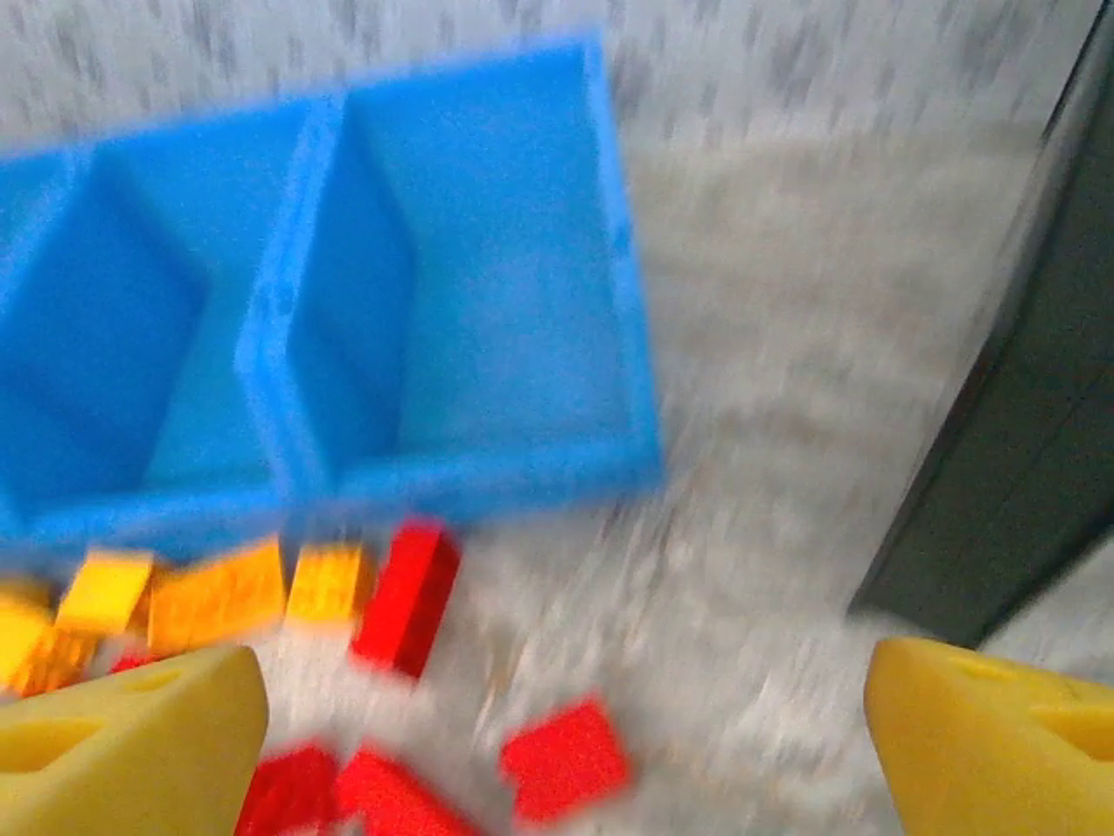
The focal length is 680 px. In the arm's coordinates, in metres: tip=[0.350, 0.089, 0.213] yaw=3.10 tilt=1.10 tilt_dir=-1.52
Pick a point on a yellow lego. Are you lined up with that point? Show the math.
Yellow lego: at (221, 600)
Spot straight below the gripper: (667, 830)
Error right in the picture ≈ -0.192 m
Error up in the picture ≈ 0.096 m
Picture right, in the arm's axes = (cos(yaw), sin(yaw)) = (cos(3.10), sin(3.10)) = (-0.999, 0.042)
Picture up, in the arm's axes = (-sin(yaw), cos(yaw)) = (-0.042, -0.999)
Move = error right × picture right + error up × picture up = -0.192 × (-0.999, 0.042) + 0.096 × (-0.042, -0.999) = (0.188, -0.104) m
New position = tip + move = (0.350, 0.089) + (0.188, -0.104) = (0.538, -0.015) m
Distance to move = √(0.188² + (-0.104)²) = 0.215 m
Lined up (within 0.02 m)? 0.215 ≥ 0.02, so no
